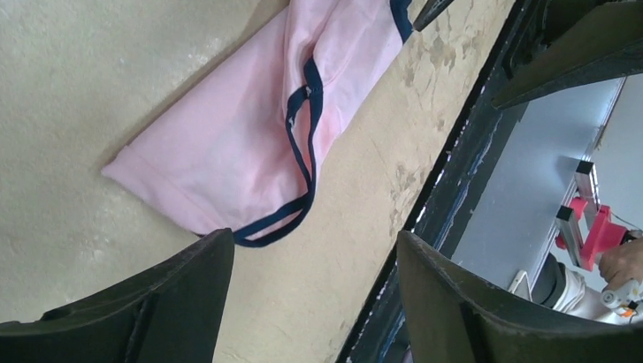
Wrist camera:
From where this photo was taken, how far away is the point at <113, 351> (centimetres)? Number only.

6.8

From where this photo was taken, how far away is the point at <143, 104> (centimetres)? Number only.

19.0

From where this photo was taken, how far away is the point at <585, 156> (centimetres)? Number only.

81.4

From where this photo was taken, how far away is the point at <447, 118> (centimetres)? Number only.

39.4

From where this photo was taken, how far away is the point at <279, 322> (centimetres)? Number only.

30.5

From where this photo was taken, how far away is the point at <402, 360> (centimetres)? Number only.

46.3

